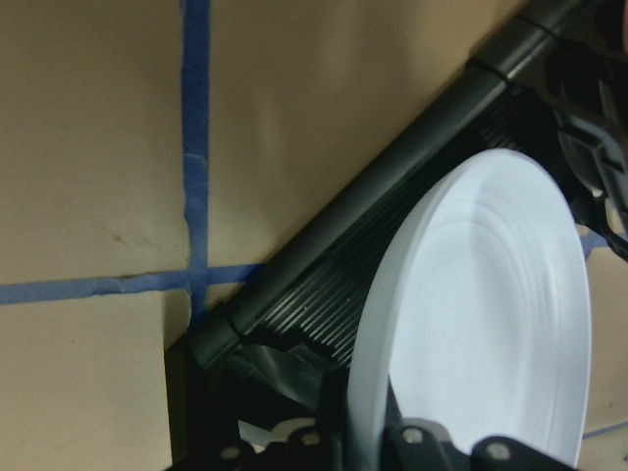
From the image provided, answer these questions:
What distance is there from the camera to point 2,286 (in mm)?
181

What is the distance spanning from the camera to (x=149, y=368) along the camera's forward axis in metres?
0.23

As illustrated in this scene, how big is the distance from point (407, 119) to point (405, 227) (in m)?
0.07

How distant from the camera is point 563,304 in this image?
24.0 cm

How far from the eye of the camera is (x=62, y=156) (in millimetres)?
163

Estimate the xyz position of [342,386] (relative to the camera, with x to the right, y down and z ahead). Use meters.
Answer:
(0.008, 0.047, 0.142)

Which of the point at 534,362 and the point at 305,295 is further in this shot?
the point at 534,362

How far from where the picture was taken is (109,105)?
0.525 feet

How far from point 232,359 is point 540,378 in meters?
0.16

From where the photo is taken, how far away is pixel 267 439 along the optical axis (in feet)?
0.69

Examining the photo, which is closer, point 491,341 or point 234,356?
point 234,356

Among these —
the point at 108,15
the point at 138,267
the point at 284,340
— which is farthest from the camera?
the point at 284,340

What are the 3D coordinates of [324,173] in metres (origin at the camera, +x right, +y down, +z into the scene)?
(0.003, -0.028, 0.202)

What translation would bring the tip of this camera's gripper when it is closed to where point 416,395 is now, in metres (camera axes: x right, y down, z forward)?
(0.029, 0.008, 0.027)

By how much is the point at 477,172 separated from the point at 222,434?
150mm

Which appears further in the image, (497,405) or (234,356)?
(497,405)

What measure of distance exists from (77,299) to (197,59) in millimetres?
113

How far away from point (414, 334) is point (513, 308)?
81 mm

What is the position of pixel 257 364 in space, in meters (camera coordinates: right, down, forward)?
(-0.027, 0.059, 0.211)

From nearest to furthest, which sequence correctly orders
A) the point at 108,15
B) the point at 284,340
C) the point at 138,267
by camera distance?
the point at 108,15 < the point at 138,267 < the point at 284,340

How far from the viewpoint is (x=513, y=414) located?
0.773 ft

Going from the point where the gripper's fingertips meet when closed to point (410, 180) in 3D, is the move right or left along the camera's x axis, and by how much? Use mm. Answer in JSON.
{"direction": "right", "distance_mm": 29}

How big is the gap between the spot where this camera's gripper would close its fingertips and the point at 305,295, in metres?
0.06

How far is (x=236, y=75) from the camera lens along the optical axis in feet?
0.55

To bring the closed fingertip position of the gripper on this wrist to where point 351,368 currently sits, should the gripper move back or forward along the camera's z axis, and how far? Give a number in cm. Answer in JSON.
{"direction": "back", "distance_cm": 2.8}

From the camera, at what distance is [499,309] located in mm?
233

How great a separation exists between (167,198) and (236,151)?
3.4 cm
